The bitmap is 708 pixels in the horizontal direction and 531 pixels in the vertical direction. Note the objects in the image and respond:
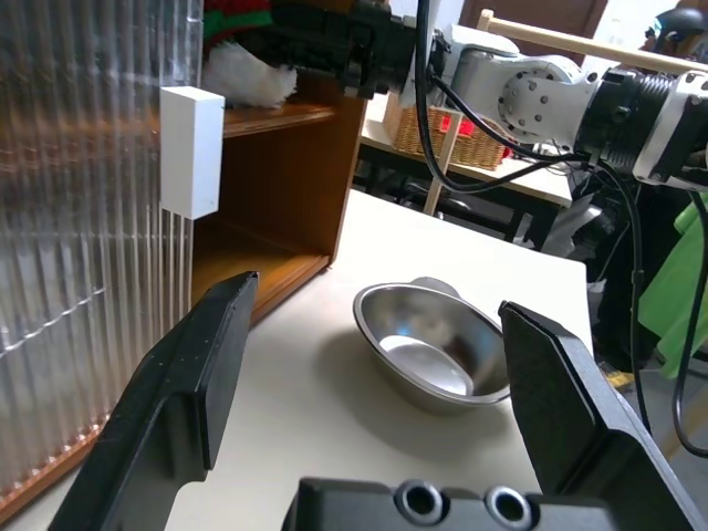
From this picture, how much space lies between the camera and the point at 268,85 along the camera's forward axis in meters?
0.278

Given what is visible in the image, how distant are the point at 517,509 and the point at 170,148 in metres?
0.181

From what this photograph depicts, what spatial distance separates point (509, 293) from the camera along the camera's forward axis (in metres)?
0.507

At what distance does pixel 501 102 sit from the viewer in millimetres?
302

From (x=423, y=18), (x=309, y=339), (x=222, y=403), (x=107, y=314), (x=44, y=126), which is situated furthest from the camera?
(x=309, y=339)

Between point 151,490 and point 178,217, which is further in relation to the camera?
point 178,217

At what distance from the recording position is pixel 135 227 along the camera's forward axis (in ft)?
0.625

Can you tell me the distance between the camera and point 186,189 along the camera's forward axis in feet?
0.621

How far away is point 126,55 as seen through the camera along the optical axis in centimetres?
15.8

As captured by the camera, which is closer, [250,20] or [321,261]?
[250,20]

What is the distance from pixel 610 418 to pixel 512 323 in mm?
37

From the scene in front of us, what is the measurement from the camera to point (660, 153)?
258 millimetres

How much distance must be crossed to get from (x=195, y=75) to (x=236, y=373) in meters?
0.152

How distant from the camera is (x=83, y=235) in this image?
16.9 cm

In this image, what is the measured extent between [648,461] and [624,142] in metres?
0.263

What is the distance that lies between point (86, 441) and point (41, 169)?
0.140 metres

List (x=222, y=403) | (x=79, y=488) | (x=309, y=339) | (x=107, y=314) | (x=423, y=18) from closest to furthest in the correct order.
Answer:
(x=79, y=488)
(x=222, y=403)
(x=107, y=314)
(x=423, y=18)
(x=309, y=339)

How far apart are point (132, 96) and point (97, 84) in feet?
0.050

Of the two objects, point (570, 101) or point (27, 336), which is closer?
point (27, 336)

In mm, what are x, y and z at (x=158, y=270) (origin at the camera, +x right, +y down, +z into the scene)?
(-96, 2, 215)

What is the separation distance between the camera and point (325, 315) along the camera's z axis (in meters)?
0.395

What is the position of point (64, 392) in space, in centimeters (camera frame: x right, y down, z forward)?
(-12.8, 5.6, 19.2)

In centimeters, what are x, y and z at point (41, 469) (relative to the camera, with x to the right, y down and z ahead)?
(-14.3, 9.3, 19.7)
